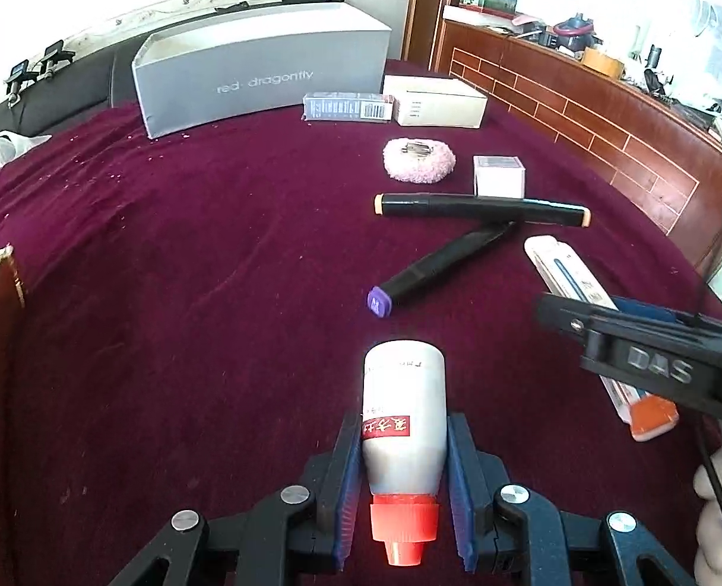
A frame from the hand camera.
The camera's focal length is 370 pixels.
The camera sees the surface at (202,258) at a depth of 8.3 inches.
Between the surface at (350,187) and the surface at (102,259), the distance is 7.6 inches.
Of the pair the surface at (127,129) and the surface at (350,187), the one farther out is the surface at (127,129).
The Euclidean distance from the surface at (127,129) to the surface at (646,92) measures 40.6 inches.
